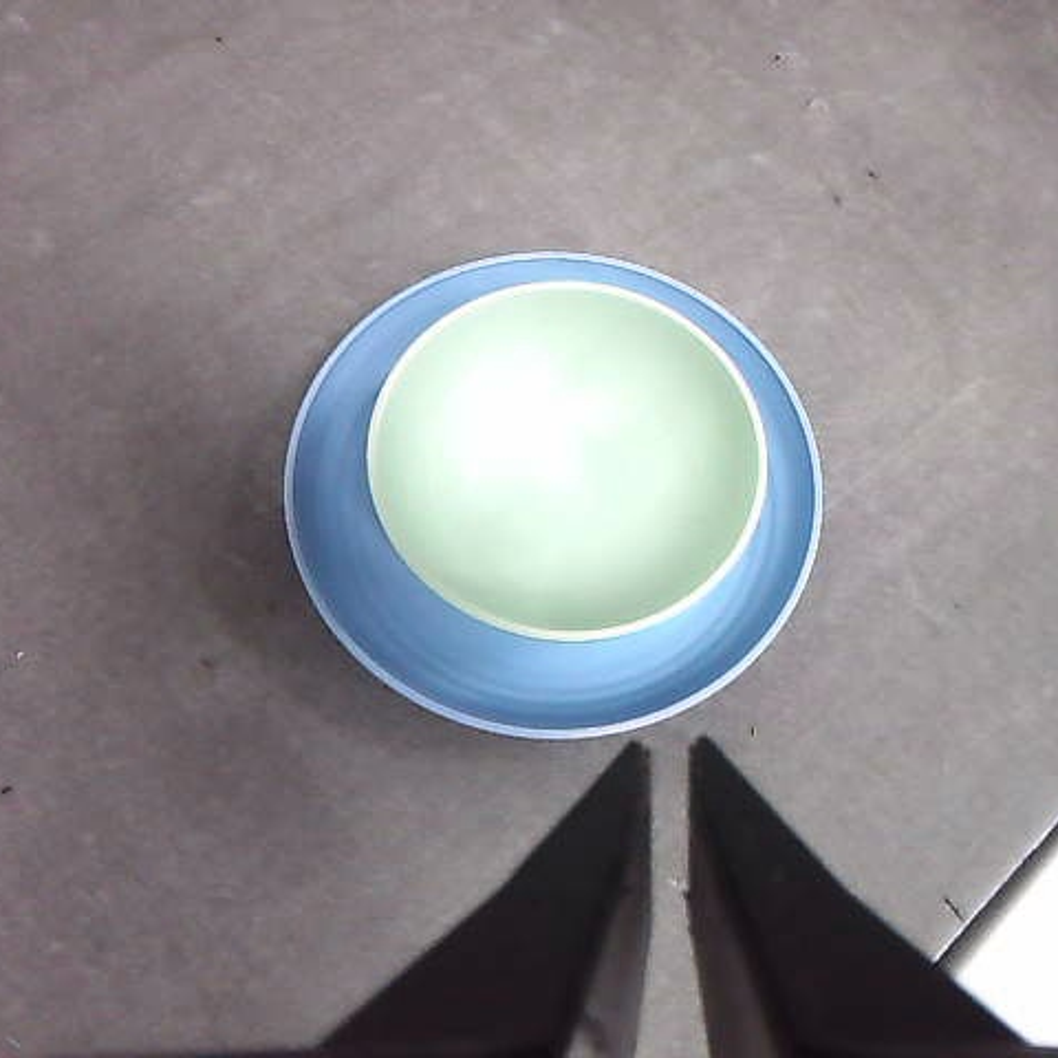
Can I get the width of the green bowl?
A: 0.038 metres
B: 0.269 metres
C: 0.073 metres
D: 0.140 metres

D

I'm wondering whether the blue plate is less wide than 0.089 metres.
A: No
B: Yes

A

